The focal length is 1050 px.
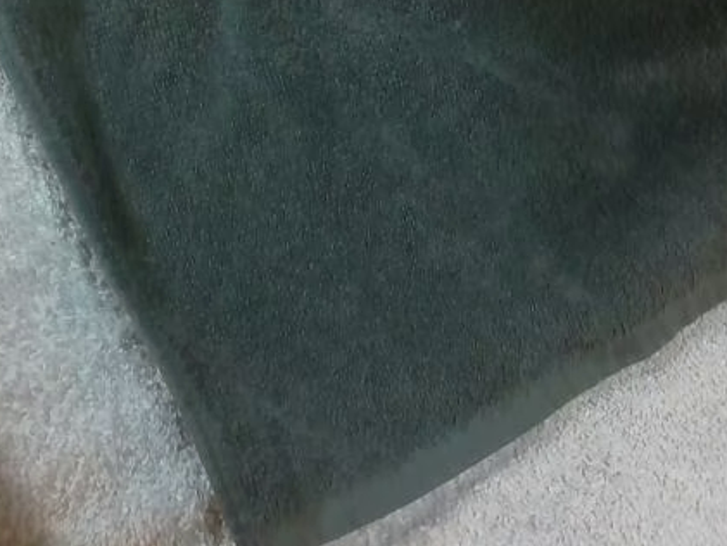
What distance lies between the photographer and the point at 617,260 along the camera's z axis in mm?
339

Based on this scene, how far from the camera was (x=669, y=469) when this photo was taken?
334 millimetres

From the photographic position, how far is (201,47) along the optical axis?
32.0 centimetres

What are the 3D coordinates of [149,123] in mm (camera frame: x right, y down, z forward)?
(-63, -44, 313)

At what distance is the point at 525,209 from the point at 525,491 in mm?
88

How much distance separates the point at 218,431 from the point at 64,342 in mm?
51

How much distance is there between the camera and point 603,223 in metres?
0.34

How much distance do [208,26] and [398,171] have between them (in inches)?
2.86

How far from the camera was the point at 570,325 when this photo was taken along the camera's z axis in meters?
0.34

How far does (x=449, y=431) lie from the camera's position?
1.058 feet

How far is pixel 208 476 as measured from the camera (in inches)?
12.06

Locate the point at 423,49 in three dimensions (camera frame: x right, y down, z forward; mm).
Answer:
(19, -71, 335)

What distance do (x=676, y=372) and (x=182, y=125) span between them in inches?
6.86

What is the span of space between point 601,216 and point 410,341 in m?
0.08

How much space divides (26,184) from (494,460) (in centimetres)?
16.2

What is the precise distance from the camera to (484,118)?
0.34 metres

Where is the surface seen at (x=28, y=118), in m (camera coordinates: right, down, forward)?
(-0.097, -0.045, 0.309)

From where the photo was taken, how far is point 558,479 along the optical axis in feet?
1.07
